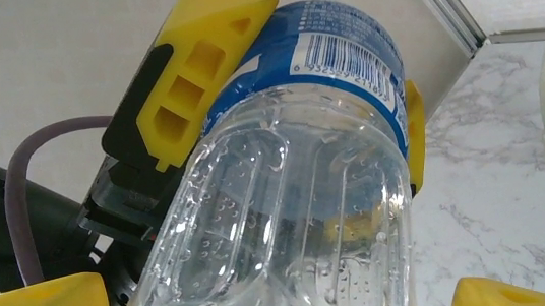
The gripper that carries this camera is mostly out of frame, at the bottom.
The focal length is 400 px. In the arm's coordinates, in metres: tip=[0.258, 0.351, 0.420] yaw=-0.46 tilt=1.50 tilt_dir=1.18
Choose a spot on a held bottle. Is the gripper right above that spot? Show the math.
Held bottle: pixel (287, 231)
Where the gripper would land: (279, 296)
Offset right in the image ≈ 0.018 m
Offset up in the image ≈ -0.005 m (as if seen from straight overhead; perspective puts the point's pixel above the landing spot)
Image right, in the arm's axes = (cos(yaw), sin(yaw)) = (cos(-0.46), sin(-0.46)) = (0.896, -0.444)
Image up, in the arm's axes = (-sin(yaw), cos(yaw)) = (0.444, 0.896)
Move = offset right × image right + offset up × image up = 0.018 × (0.896, -0.444) + (-0.005) × (0.444, 0.896) = (0.014, -0.012) m
New position = tip + move = (0.258, 0.351) + (0.014, -0.012) = (0.272, 0.339) m
Length of the move = √(0.014² + (-0.012)²) = 0.018 m
Lined up (within 0.02 m)? 0.018 < 0.02, so yes
